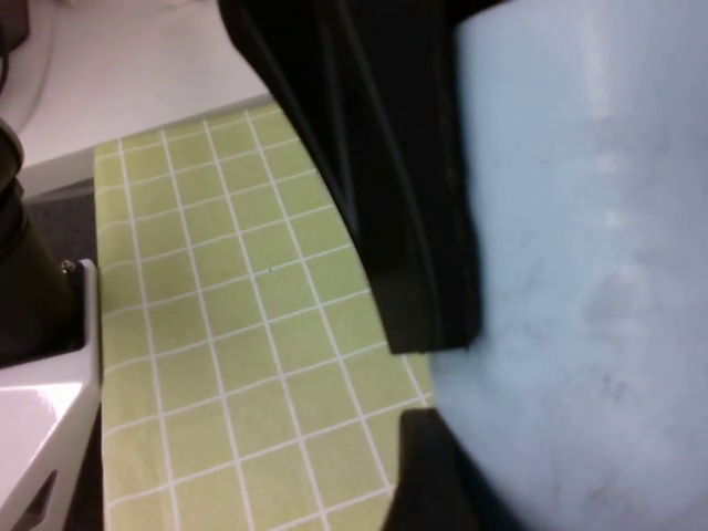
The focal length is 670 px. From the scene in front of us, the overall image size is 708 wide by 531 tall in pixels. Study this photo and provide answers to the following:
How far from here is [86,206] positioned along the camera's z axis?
60.0 cm

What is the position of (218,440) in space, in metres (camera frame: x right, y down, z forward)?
(-0.080, 0.105, 0.423)

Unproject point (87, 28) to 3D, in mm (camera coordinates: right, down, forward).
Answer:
(-297, -285, 778)

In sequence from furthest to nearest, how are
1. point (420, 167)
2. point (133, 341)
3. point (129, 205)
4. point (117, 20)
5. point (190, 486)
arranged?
1. point (117, 20)
2. point (129, 205)
3. point (133, 341)
4. point (190, 486)
5. point (420, 167)

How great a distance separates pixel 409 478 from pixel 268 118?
1.908 ft

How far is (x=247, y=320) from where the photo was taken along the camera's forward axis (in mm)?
484

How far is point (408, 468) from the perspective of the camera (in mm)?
92

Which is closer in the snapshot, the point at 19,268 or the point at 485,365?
the point at 485,365

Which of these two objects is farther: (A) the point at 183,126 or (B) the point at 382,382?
(A) the point at 183,126

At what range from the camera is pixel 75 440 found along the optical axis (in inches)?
17.36

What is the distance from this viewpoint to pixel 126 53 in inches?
28.87

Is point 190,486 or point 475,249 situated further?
point 190,486

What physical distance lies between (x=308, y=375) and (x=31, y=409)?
18.3 cm

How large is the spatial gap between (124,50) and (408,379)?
519 mm

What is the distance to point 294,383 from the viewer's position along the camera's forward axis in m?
0.45

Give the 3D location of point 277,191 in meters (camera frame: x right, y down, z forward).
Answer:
(-0.058, -0.071, 0.570)

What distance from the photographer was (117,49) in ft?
2.43

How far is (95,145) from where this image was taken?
0.64 metres

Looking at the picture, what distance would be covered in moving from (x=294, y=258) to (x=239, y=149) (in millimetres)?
150

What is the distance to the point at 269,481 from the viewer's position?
15.82 inches

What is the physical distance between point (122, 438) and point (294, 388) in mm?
114

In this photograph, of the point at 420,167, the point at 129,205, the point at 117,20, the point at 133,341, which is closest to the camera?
the point at 420,167

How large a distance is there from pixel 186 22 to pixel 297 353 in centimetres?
47.3
